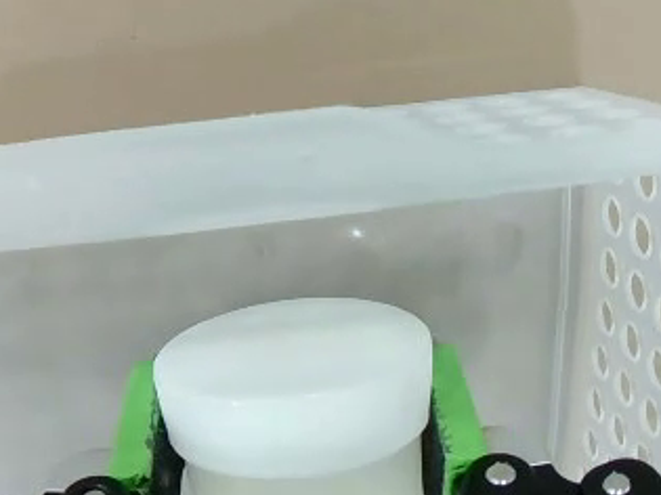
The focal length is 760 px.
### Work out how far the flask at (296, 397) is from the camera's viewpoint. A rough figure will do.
0.12 m

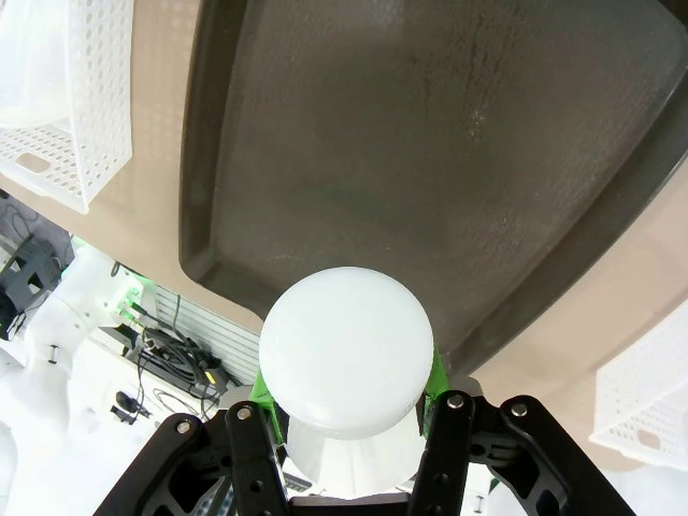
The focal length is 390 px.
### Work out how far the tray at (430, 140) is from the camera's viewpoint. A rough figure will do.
0.23 m

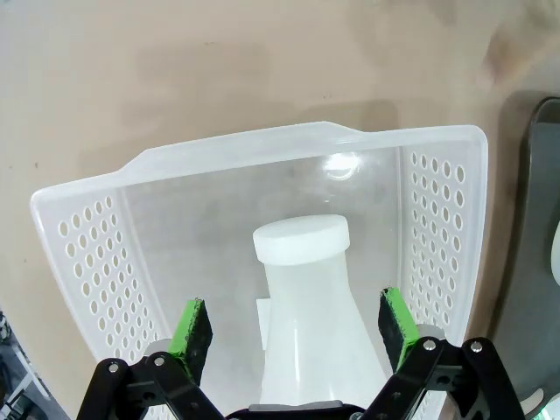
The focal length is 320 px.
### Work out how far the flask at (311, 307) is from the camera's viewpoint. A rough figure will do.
0.16 m

